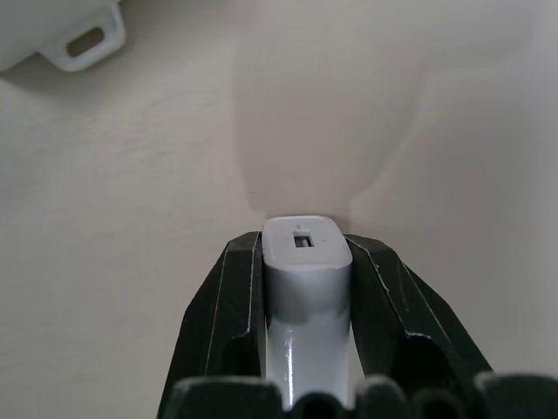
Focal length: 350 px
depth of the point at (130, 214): 11.2 centimeters
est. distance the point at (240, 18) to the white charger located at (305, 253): 6.8 centimeters
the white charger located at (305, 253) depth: 8.3 centimeters
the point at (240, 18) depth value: 9.7 centimeters
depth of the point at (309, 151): 11.1 centimeters
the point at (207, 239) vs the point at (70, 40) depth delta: 2.9 centimeters
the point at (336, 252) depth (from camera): 8.4 centimeters
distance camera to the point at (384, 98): 10.8 centimeters
